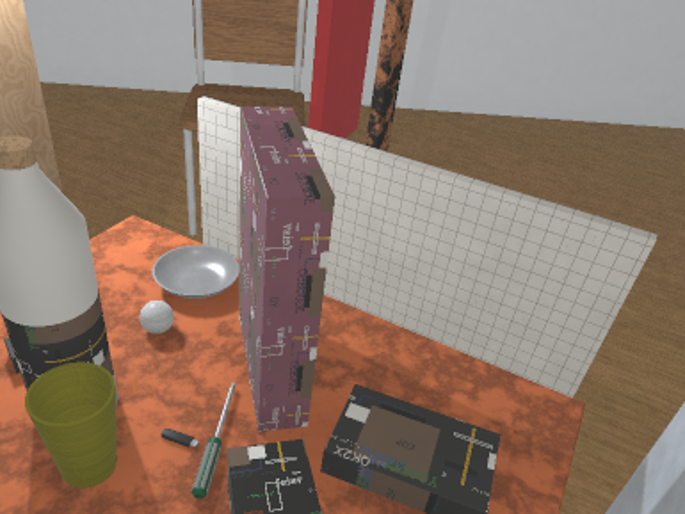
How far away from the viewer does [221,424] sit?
24.12 inches

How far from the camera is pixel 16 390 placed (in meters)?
0.629

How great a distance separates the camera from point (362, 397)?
63.5 centimetres

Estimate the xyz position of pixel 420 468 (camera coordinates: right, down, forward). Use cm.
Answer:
(7.8, 21.3, 56.6)

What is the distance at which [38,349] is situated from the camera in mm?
518

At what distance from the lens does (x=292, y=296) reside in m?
0.522

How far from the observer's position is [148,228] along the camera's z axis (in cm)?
93.0

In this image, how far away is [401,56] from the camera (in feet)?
9.015

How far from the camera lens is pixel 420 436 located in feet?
1.967

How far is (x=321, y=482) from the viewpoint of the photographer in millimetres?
580

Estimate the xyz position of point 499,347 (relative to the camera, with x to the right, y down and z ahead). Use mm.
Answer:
(264, 157, 978)
